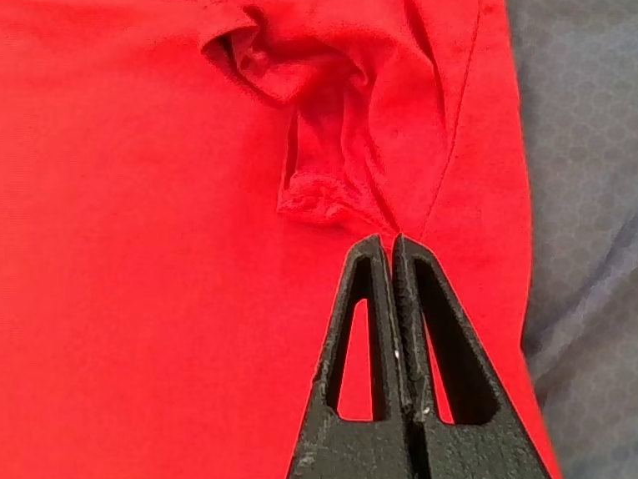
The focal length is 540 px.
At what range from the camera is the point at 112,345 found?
30.2 centimetres

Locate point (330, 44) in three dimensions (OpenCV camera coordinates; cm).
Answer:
(0.5, -8.5, 23.7)

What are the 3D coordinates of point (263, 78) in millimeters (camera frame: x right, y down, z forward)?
(-25, -72, 242)

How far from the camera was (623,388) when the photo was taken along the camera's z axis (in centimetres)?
19.6

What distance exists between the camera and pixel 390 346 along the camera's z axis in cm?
9.2

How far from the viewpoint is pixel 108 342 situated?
0.996 feet

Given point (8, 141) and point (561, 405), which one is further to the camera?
point (8, 141)

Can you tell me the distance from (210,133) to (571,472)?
234 mm

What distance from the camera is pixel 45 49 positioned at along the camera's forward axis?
1.143 feet

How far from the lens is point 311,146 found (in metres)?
0.263

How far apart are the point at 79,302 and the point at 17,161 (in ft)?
0.339

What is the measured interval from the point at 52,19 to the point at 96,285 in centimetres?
17.2

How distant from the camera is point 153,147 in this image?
308mm

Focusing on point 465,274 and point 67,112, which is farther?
point 67,112

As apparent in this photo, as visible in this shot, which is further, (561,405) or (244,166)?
(244,166)

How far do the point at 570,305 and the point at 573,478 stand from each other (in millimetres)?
66

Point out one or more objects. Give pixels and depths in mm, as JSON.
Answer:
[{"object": "shirt", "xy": [102, 245], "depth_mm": 314}]

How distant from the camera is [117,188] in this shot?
31.5 centimetres
